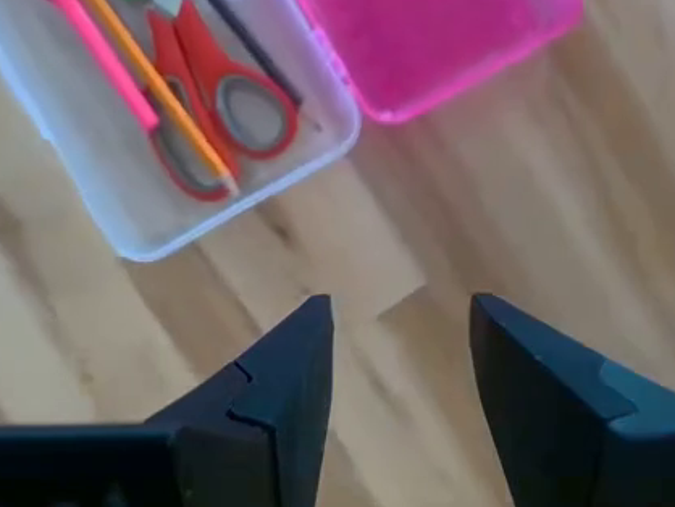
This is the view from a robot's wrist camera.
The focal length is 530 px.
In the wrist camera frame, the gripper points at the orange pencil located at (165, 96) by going up.
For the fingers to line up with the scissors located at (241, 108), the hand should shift 72 mm to the left.
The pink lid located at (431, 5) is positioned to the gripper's right.
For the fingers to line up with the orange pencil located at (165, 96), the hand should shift 108 mm to the left.
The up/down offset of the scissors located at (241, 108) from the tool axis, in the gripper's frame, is 18 mm up.
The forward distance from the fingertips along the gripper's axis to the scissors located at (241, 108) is 178 mm.
